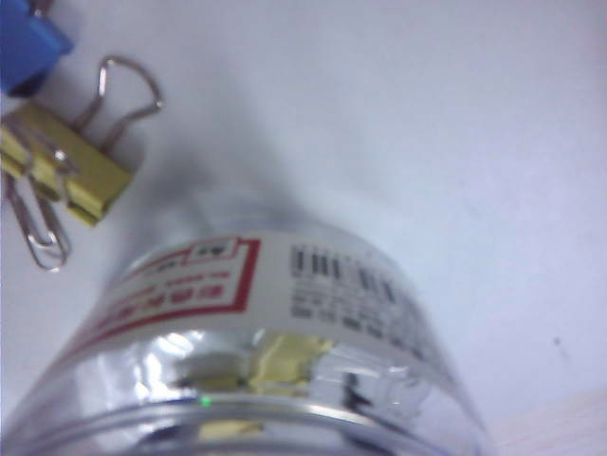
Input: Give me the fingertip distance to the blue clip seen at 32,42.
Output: Around 8.7 centimeters, I'd say.
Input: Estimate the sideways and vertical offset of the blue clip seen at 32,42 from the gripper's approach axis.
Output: It's 4.4 centimeters to the left and 7.1 centimeters up in the gripper's frame.
